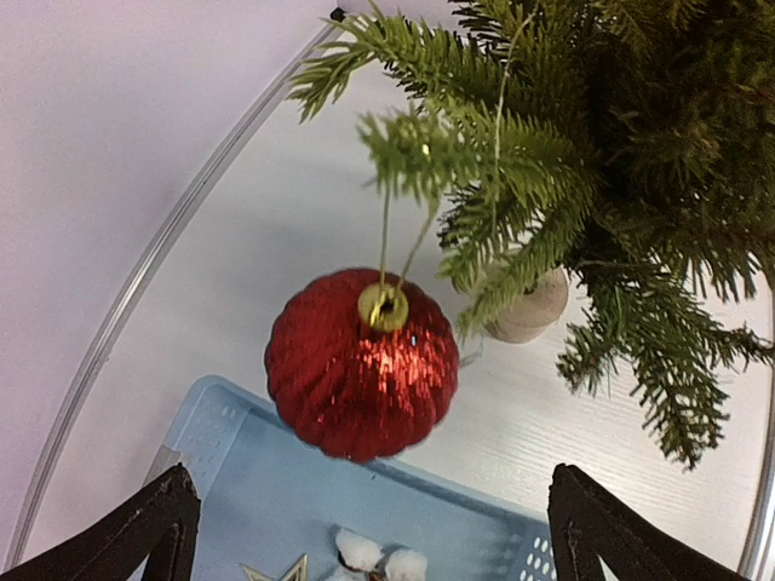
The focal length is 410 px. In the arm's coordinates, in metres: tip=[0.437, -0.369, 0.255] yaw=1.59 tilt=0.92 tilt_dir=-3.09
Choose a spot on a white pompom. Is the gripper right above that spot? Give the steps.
White pompom: pixel (407, 565)
Going straight down, the gripper lands at: (388, 484)
Gap right in the picture ≈ 0.015 m
Gap up in the picture ≈ -0.066 m
Picture right, in the arm's axes = (cos(yaw), sin(yaw)) = (cos(1.59), sin(1.59)) = (-0.019, 1.000)
Picture up, in the arm's axes = (-sin(yaw), cos(yaw)) = (-1.000, -0.019)
Move = gap right × picture right + gap up × picture up = 0.015 × (-0.019, 1.000) + (-0.066) × (-1.000, -0.019) = (0.066, 0.016) m
Goal = tip + move = (0.437, -0.369) + (0.066, 0.016) = (0.503, -0.353) m
Length of the move = √(0.066² + 0.016²) = 0.068 m
Lined up (within 0.02 m)? 0.068 ≥ 0.02, so no
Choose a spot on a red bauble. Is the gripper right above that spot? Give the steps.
Red bauble: pixel (361, 392)
Going straight down, the gripper lands at: (388, 484)
Gap right in the picture ≈ -0.003 m
Gap up in the picture ≈ 0.026 m
Picture right, in the arm's axes = (cos(yaw), sin(yaw)) = (cos(1.59), sin(1.59)) = (-0.019, 1.000)
Picture up, in the arm's axes = (-sin(yaw), cos(yaw)) = (-1.000, -0.019)
Move = gap right × picture right + gap up × picture up = -0.003 × (-0.019, 1.000) + 0.026 × (-1.000, -0.019) = (-0.026, -0.003) m
Goal = tip + move = (0.437, -0.369) + (-0.026, -0.003) = (0.411, -0.372) m
Length of the move = √((-0.026)² + (-0.003)²) = 0.026 m
Lined up (within 0.02 m)? 0.026 ≥ 0.02, so no
